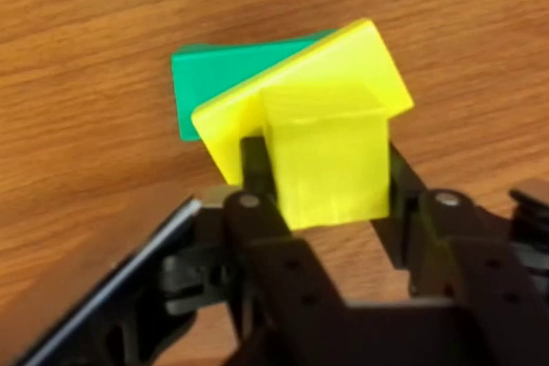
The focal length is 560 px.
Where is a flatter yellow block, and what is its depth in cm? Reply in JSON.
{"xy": [343, 62], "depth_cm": 16.2}
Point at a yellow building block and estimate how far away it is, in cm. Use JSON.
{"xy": [329, 163], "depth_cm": 14.3}
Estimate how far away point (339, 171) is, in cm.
14.4
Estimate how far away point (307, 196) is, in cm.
14.6
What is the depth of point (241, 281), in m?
0.108
